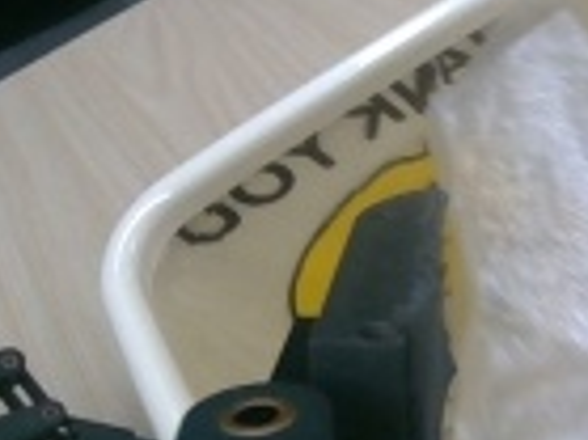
- Compute the depth of the spot at pixel (298, 14) in camera coordinates. No need to be exact. Answer in a sentence.
- The estimated depth of the spot at pixel (298, 14) from the camera is 48 cm.
- Work out how far the spot at pixel (82, 112) is from the spot at pixel (298, 14). No need to be exact. Answer in a sentence.
- As the crow flies, the spot at pixel (82, 112) to the spot at pixel (298, 14) is 12 cm.
- Under 30 cm from the camera, the spot at pixel (82, 112)? True or false?
- false
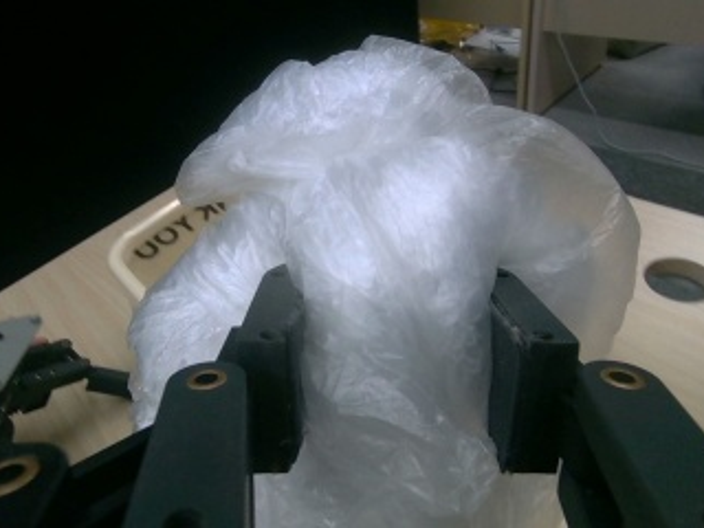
- Compute the depth of the spot at pixel (361, 201) in camera coordinates. No need to be exact. Answer in a sentence.
- The estimated depth of the spot at pixel (361, 201) from the camera is 10 cm.
- Work out how far the spot at pixel (656, 190) is from the spot at pixel (412, 306). No need to be exact. Answer in a sentence.
- As the crow flies, the spot at pixel (656, 190) to the spot at pixel (412, 306) is 159 cm.
- Under 66 cm from the camera, the spot at pixel (700, 144)? True or false?
- false
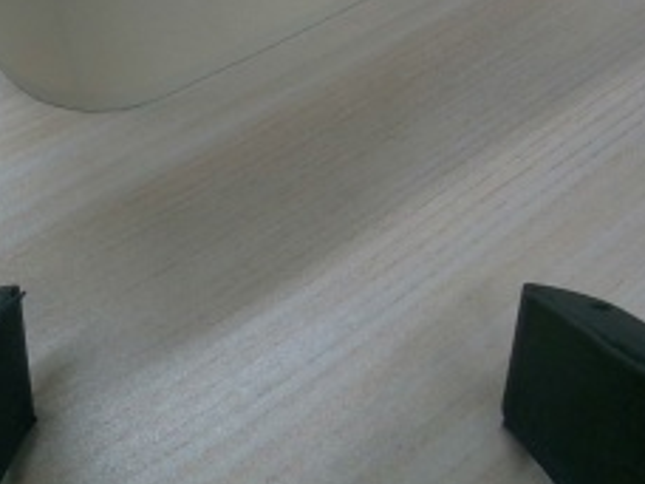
- Compute the depth of the spot at pixel (4, 230) in camera coordinates. No need to be exact. Answer in a sentence.
- The estimated depth of the spot at pixel (4, 230) from the camera is 12 cm.
- Work out how far the spot at pixel (533, 125) is from the spot at pixel (278, 196). No need to be exact. Answer in a sentence.
- As the crow flies, the spot at pixel (533, 125) to the spot at pixel (278, 196) is 7 cm.
- Under 7 cm from the camera, the spot at pixel (377, 41)? True or false?
- false
